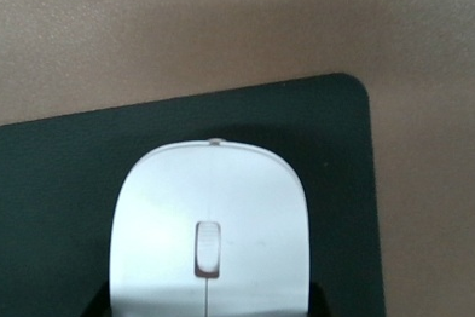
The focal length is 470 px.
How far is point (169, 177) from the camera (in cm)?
12.9
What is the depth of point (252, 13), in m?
0.162
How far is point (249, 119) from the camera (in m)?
0.170
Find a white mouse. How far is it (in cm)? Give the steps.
Pixel: (208, 277)
Edges: (109, 284), (308, 284)
Size in the image = 308 - 109 = 199 px
True size ≈ 5.6 cm
Distance from the camera = focal length · true size / size in the image = 470 · 5.6 / 199 = 13.2 cm
